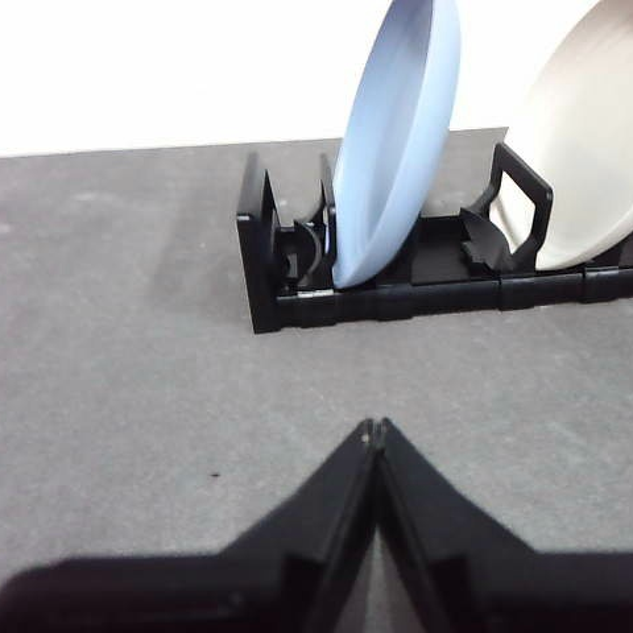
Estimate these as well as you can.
The black plate rack at [454, 264] closer than 100 millimeters to the fingertips? True or false?
false
